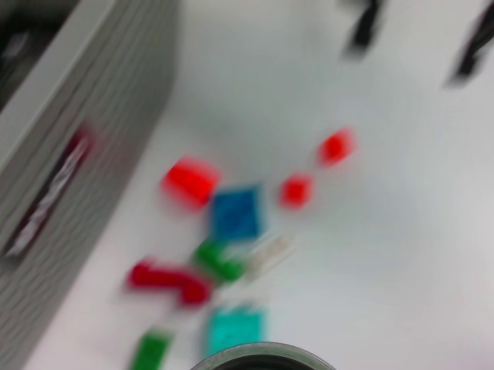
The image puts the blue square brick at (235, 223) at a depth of 29.6 centimetres.
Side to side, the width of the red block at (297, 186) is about 2.1 centimetres.
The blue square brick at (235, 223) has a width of 2.9 centimetres.
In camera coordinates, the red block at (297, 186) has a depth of 31.8 centimetres.
